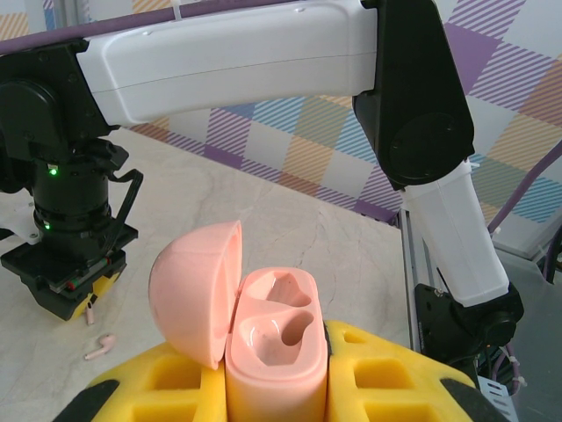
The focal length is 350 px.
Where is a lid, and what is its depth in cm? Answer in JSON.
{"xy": [196, 272], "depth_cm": 7.1}
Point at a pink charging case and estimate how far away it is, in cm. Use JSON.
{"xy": [262, 324], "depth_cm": 7.9}
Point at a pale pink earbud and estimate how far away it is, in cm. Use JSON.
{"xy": [108, 340], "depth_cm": 35.9}
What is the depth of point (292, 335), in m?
0.081
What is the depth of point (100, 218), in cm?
30.7
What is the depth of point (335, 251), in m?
0.572
